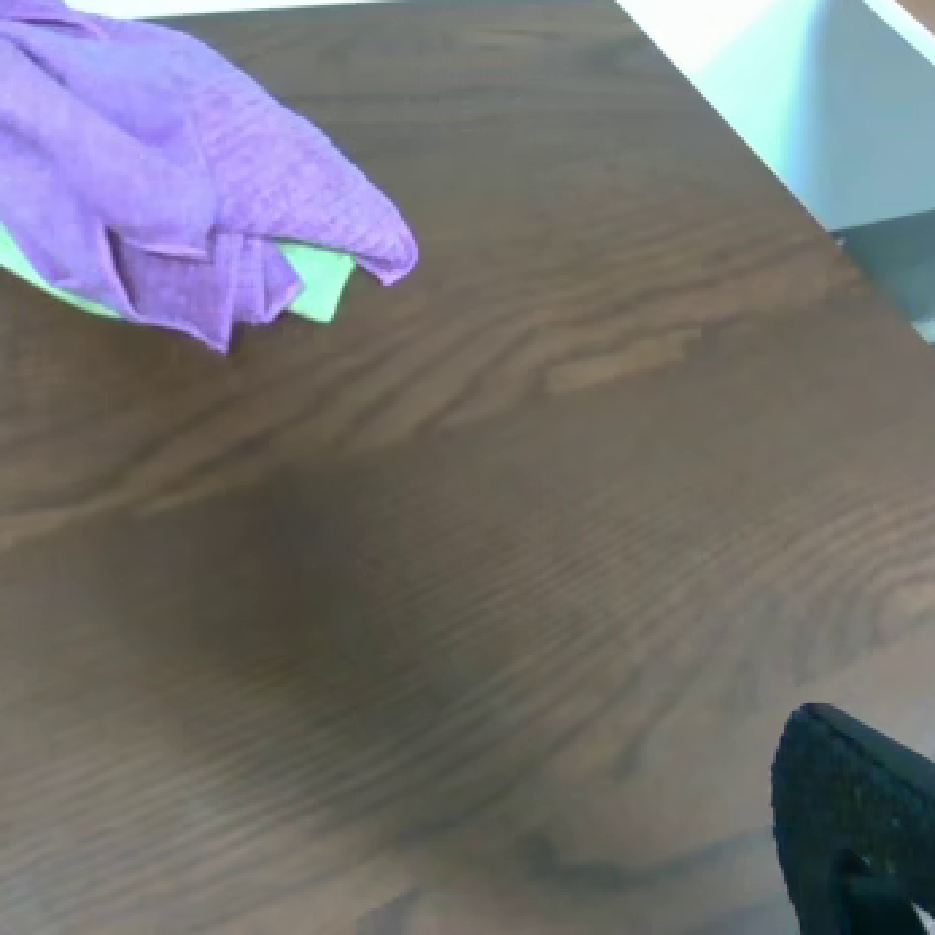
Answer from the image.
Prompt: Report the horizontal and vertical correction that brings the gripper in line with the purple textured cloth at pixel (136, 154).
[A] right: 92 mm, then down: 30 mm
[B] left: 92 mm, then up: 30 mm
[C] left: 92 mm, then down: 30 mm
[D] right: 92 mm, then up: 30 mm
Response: B

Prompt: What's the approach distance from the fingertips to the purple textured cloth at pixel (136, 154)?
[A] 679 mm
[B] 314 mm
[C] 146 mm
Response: B

